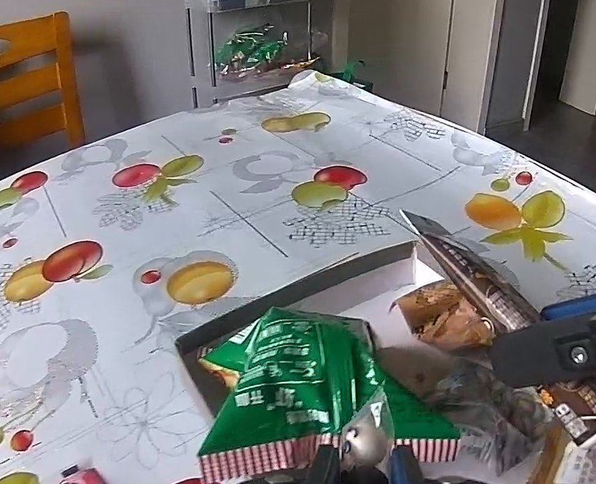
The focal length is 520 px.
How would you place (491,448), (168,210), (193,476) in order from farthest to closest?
(168,210) > (193,476) > (491,448)

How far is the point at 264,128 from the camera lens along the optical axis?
0.663 m

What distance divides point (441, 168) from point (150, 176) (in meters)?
0.322

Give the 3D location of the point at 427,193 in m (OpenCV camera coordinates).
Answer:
(0.128, -0.051, 0.510)

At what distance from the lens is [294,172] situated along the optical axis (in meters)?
0.555

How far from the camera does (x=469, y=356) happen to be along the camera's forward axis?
312 mm

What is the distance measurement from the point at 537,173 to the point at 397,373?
299mm

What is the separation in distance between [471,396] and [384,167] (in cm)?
34.3

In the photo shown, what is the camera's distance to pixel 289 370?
0.714 feet

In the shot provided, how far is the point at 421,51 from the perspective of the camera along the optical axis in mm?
2327

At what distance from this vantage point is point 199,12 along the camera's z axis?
1.378 m

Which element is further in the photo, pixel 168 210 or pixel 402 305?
pixel 168 210

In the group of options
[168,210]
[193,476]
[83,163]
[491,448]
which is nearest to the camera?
[491,448]

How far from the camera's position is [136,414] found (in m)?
0.304

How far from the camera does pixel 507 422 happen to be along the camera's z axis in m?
0.241

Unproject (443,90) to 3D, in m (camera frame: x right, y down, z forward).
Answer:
(0.718, -0.800, 2.521)

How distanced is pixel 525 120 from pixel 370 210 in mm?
2524

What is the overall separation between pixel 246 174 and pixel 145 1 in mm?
1100

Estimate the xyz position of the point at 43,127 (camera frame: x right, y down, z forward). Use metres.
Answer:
(-0.692, -0.334, 1.271)

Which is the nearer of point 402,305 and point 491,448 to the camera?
point 491,448

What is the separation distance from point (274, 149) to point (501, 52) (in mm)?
2135

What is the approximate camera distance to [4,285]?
0.425 meters

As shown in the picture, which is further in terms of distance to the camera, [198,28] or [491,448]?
[198,28]
